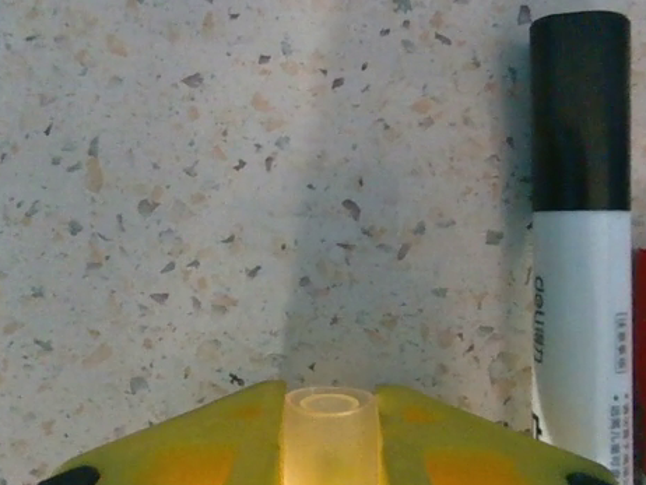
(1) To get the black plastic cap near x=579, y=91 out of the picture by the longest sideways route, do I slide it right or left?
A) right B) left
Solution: B
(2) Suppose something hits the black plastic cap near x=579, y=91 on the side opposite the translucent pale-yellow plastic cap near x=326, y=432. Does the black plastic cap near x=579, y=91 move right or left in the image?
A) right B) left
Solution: B
